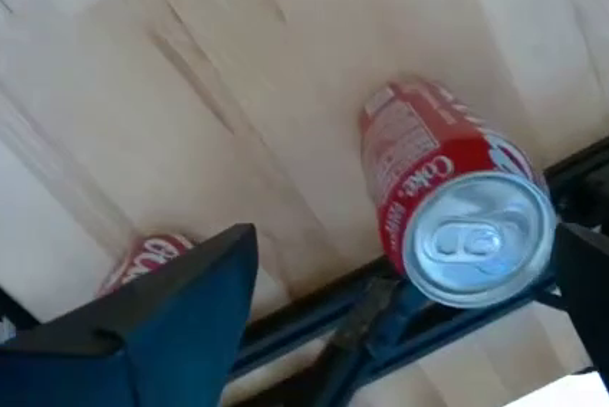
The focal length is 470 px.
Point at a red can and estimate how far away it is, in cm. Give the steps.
Position in the image: (456, 184)
Edges: (376, 209), (535, 169)
Size in the image = √((535 − 376)² + (209 − 169)²) = 164 px
Actual size ≈ 5.8 cm
Depth = focal length × actual size / size in the image = 470 × 5.8 / 164 = 16.6 cm
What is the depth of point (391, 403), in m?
0.358
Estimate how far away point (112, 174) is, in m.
0.261
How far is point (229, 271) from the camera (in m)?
0.084
